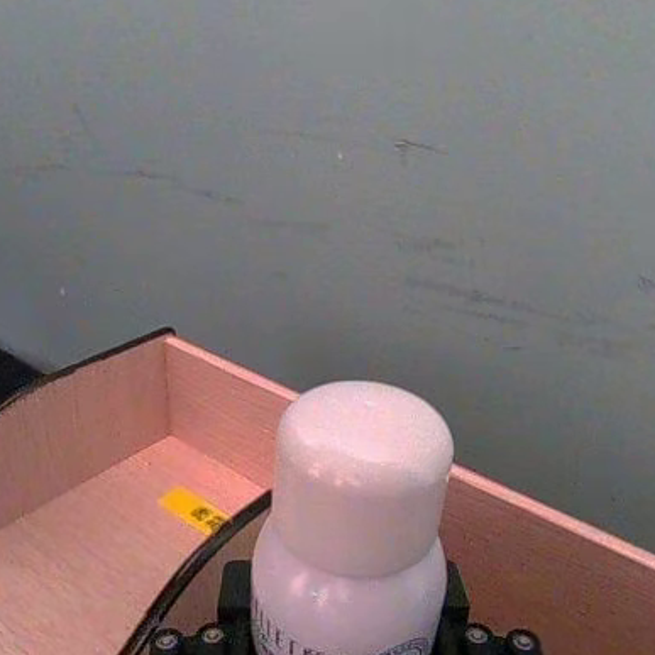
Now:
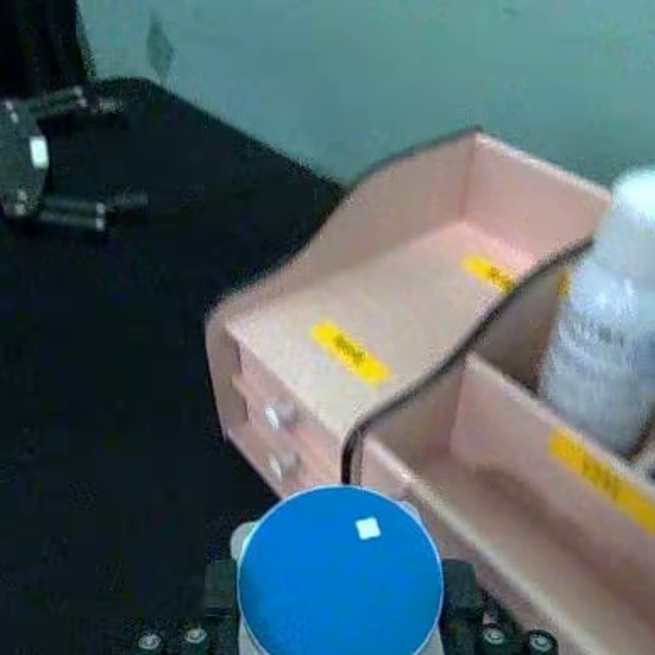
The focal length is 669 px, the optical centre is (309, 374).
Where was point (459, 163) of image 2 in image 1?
[149, 372]
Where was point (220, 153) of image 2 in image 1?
out of view
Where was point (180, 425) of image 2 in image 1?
out of view
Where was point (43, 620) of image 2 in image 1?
out of view
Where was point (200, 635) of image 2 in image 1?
on the gripper
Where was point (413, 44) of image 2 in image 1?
[117, 229]
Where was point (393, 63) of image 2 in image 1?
[100, 249]
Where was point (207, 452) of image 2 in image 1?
out of view
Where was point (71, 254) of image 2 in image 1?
out of view
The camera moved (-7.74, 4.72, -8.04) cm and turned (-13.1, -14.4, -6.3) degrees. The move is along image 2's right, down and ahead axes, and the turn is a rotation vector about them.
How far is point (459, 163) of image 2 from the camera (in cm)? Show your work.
In image 1: (149, 372)
Lens distortion: small
Without the rotation = (149, 372) rotated by (13.1, 14.4, 6.3) degrees = (328, 209)
Parallax in x = 328 - 459 = -131 px
Pixels from centre = 328 - 309 = 19 px
Depth = (focal length * move right - pixels from centre * move ahead) / parallax = (669 * (-7.74) - 19 * (-8.04)) / (-131) = (-5178.06 - (-152.76)) / (-131) = -5025.3 / (-131) = 38.4 cm
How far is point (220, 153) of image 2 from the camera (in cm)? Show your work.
In image 1: out of view, so can't triangulate
Depth ~ 67.9 cm
